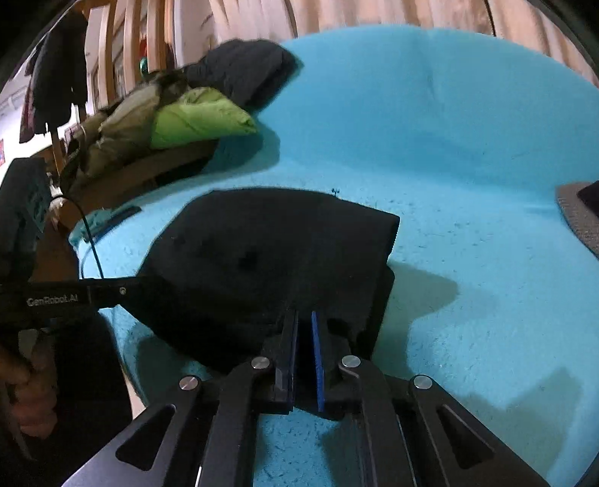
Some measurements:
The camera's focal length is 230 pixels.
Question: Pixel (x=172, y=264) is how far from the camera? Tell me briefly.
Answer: It's 15.4 centimetres away.

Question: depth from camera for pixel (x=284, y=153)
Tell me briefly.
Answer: It's 68.2 centimetres away.

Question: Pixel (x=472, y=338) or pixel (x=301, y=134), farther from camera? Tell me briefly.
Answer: Probably pixel (x=301, y=134).

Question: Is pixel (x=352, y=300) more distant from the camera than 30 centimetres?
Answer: No

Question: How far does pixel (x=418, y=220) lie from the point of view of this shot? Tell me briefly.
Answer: Its depth is about 29.3 centimetres.

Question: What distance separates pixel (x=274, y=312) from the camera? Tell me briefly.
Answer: It's about 12.6 centimetres away.

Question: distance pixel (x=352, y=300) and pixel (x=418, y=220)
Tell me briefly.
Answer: About 22.9 centimetres apart.

